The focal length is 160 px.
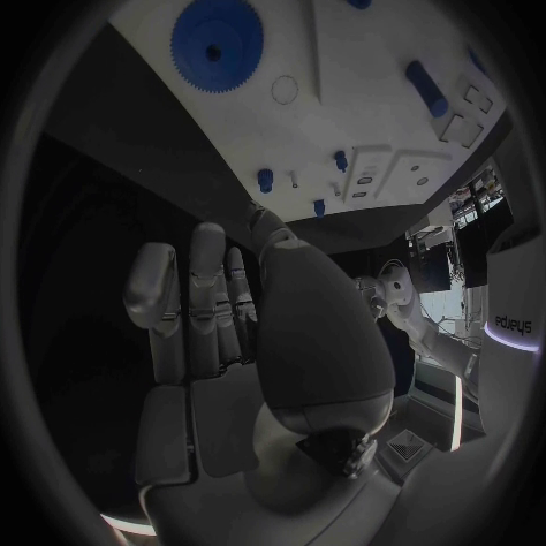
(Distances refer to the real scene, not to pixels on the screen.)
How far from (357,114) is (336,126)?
0.025 m

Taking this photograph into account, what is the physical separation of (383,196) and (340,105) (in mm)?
196

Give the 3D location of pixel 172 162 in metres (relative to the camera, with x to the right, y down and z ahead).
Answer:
(-0.124, -0.109, 0.148)

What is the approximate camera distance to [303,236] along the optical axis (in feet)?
1.464

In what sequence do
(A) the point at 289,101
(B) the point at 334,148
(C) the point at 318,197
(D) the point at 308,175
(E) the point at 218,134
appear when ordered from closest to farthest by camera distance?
(A) the point at 289,101, (E) the point at 218,134, (B) the point at 334,148, (D) the point at 308,175, (C) the point at 318,197

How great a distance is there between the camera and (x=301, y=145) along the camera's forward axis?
0.504 feet

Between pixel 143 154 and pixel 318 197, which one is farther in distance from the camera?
pixel 318 197

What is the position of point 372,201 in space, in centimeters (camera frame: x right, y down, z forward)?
(20.1, -11.5, 26.1)

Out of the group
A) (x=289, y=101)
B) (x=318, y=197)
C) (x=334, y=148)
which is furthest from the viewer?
(x=318, y=197)

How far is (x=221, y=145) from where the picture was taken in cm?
14.2

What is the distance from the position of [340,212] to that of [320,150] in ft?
0.593

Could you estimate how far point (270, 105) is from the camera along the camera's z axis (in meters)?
0.108

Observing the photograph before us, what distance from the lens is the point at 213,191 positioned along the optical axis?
0.719ft

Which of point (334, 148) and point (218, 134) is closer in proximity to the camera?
point (218, 134)

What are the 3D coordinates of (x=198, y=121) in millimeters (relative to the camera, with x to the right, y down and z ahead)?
(-70, -115, 109)

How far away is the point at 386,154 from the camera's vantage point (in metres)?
0.147

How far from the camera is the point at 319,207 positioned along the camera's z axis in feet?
0.872

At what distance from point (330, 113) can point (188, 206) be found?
24.5 cm

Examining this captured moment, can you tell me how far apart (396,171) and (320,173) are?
121 millimetres

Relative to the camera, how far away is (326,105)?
10.4cm

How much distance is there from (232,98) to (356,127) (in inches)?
5.07

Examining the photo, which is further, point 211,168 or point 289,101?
point 211,168

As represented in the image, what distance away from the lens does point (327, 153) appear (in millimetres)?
165
